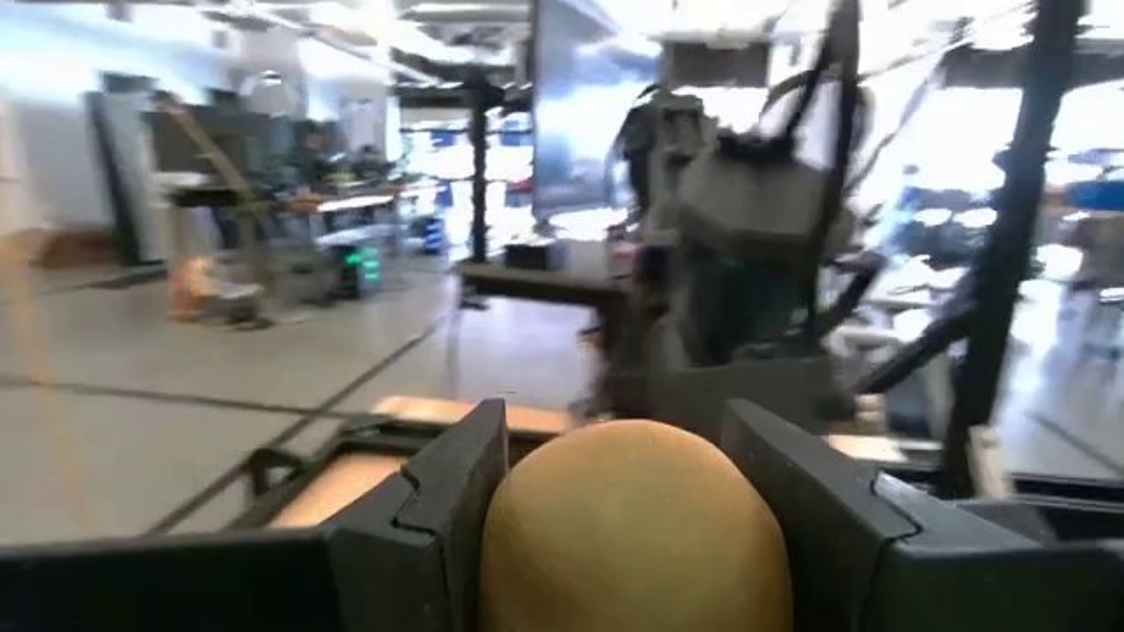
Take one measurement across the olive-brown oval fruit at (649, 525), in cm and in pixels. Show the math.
Real span ≈ 4.1 cm
Endpoints: (485, 525), (778, 525)
Span in pixels = 778 - 485 = 293 px
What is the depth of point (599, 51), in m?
1.168
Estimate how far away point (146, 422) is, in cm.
264.8
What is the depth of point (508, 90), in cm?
124.6
